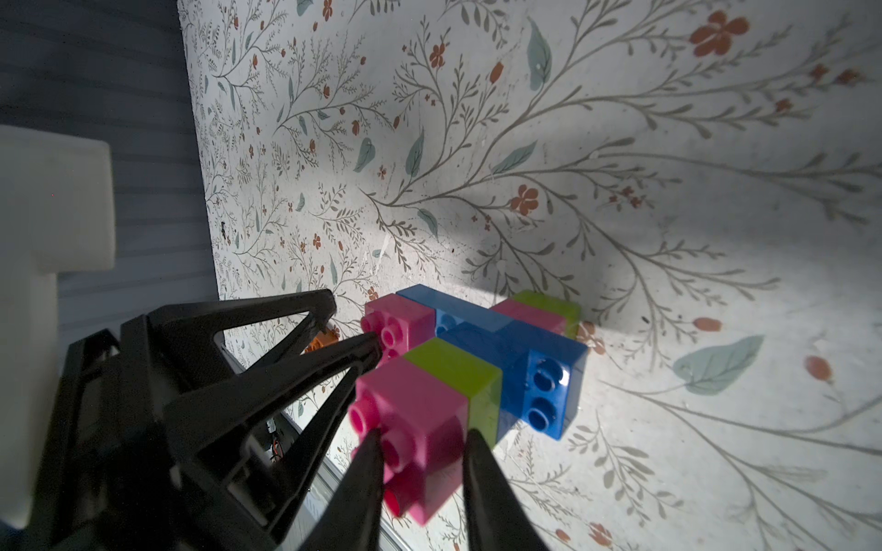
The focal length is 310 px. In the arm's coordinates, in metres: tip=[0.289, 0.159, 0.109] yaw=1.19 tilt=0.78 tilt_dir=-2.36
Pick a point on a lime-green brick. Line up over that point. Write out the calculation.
Lime-green brick: at (463, 372)
Spot straight below the gripper: (430, 445)
Gap right in the image ≈ 0.000 m
Gap up in the image ≈ 0.016 m
Image right, in the arm's axes = (cos(yaw), sin(yaw)) = (cos(1.19), sin(1.19)) = (0.372, 0.928)
Image up, in the arm's axes = (-sin(yaw), cos(yaw)) = (-0.928, 0.372)
Move = gap right × image right + gap up × image up = 0.000 × (0.372, 0.928) + 0.016 × (-0.928, 0.372) = (-0.015, 0.006) m
Goal = tip + move = (0.289, 0.159) + (-0.015, 0.006) = (0.274, 0.165) m
Distance to move = √((-0.015)² + 0.006²) = 0.016 m
Lined up to begin with (within 0.02 m)? 0.016 < 0.02, so yes
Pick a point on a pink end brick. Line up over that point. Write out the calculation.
Pink end brick: at (405, 402)
Spot straight below the gripper: (430, 445)
Gap right in the image ≈ -0.004 m
Gap up in the image ≈ 0.015 m
Image right, in the arm's axes = (cos(yaw), sin(yaw)) = (cos(1.19), sin(1.19)) = (0.372, 0.928)
Image up, in the arm's axes = (-sin(yaw), cos(yaw)) = (-0.928, 0.372)
Move = gap right × image right + gap up × image up = -0.004 × (0.372, 0.928) + 0.015 × (-0.928, 0.372) = (-0.015, 0.002) m
Goal = tip + move = (0.289, 0.159) + (-0.015, 0.002) = (0.274, 0.161) m
Distance to move = √((-0.015)² + 0.002²) = 0.015 m
Lined up to begin with (within 0.02 m)? 0.015 < 0.02, so yes
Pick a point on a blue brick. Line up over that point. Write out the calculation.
Blue brick: at (455, 311)
Spot straight below the gripper: (430, 445)
Gap right in the image ≈ -0.030 m (measured parallel to the ground, though from here the point appears right of the landing spot)
Gap up in the image ≈ 0.023 m
Image right, in the arm's axes = (cos(yaw), sin(yaw)) = (cos(1.19), sin(1.19)) = (0.372, 0.928)
Image up, in the arm's axes = (-sin(yaw), cos(yaw)) = (-0.928, 0.372)
Move = gap right × image right + gap up × image up = -0.030 × (0.372, 0.928) + 0.023 × (-0.928, 0.372) = (-0.033, -0.019) m
Goal = tip + move = (0.289, 0.159) + (-0.033, -0.019) = (0.256, 0.140) m
Distance to move = √((-0.033)² + (-0.019)²) = 0.038 m
Lined up to begin with (within 0.02 m)? 0.038 ≥ 0.02, so no
